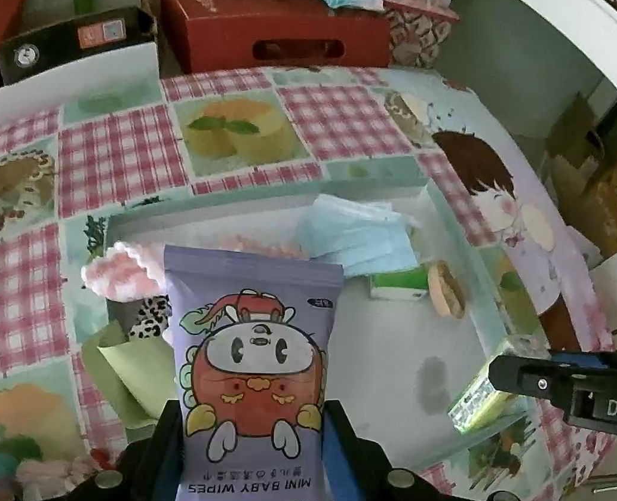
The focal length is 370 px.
### depth from camera for point (x=30, y=149)
[m] Roughly is fine. Use a full sentence.
Relative to the camera, point (x=30, y=149) sits at a depth of 0.29m.

### how far is point (x=30, y=149) from point (x=505, y=452) in real life
[m] Roughly is fine. Use a full sentence.
A string stretched from point (x=505, y=452) to point (x=30, y=149) would measure 0.54m.

### What's the difference between how far point (x=46, y=61) is and how far point (x=61, y=400) is from the camera, in m? Roughly is fine. Use a full sentence.
In this image, point (x=46, y=61) is behind point (x=61, y=400) by roughly 0.12m.

### depth of point (x=346, y=464)
[m] Roughly is fine. Use a full sentence.
Looking through the camera, point (x=346, y=464) is about 0.08m away.

### how far apart point (x=61, y=400) and point (x=168, y=193)
[m] Roughly is fine. Use a full sentence.
Between point (x=61, y=400) and point (x=168, y=193), the distance is 0.19m.

### Would you say point (x=408, y=126) lies more than 0.9m from where the camera is?
No.

### What's the depth of point (x=505, y=452) in this frame, in m? Roughly is fine. Use a full sentence.
Point (x=505, y=452) has a depth from the camera of 0.25m.

